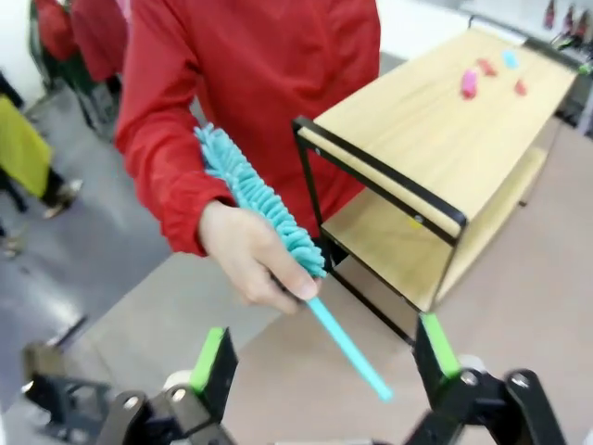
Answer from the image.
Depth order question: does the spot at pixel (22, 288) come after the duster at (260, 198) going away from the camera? Yes.
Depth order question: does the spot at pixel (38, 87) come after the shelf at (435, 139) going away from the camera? Yes.
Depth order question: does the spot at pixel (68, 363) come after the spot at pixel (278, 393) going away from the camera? Yes.
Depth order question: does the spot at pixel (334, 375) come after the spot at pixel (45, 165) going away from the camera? No.
